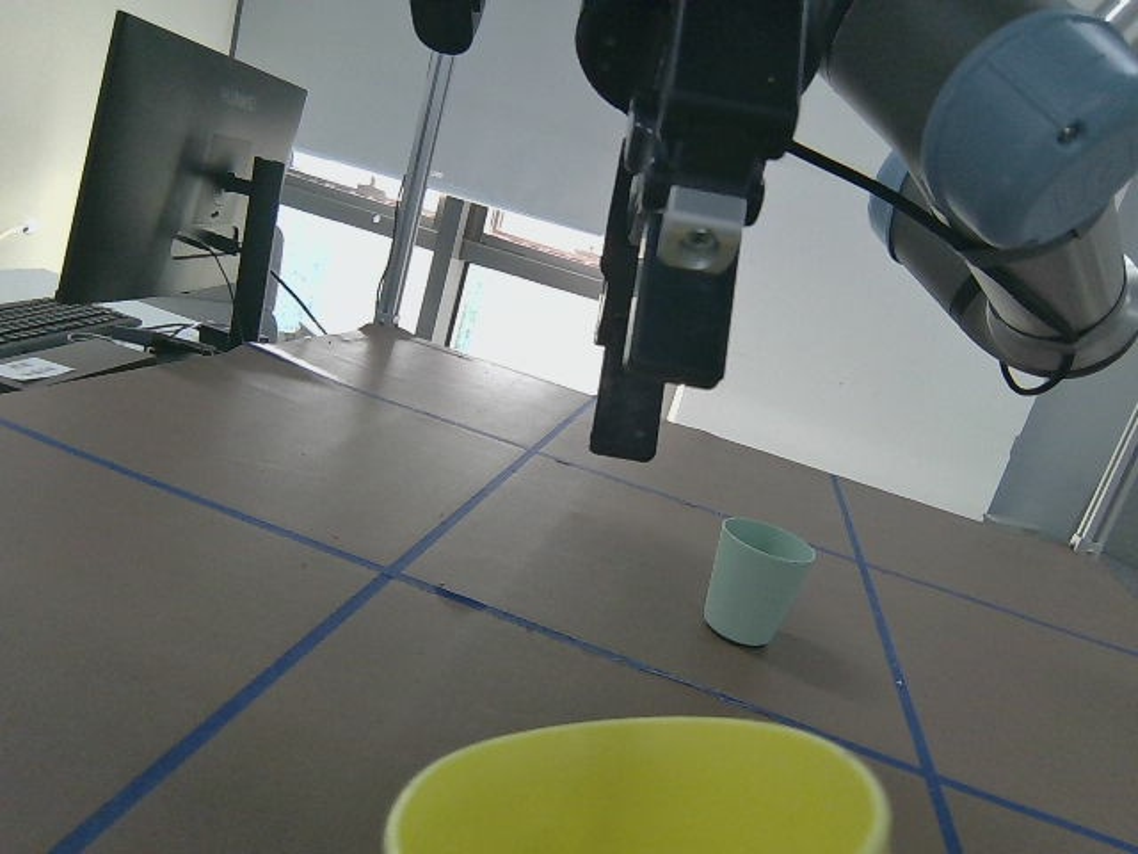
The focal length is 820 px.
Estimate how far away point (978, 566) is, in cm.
106.0
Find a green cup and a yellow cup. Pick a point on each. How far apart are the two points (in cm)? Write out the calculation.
Green cup: pixel (765, 561), depth ≈ 63.2 cm
Yellow cup: pixel (637, 783), depth ≈ 16.1 cm
Gap across the image ≈ 14.1 cm
Depth gap = 63.2 - 16.1 = 47.1 cm
Total distance = sqrt(gap across the image^2 + depth gap^2) = sqrt(14.1^2 + 47.1^2) = 49.2 cm
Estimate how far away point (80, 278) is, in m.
0.893
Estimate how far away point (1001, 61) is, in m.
0.287
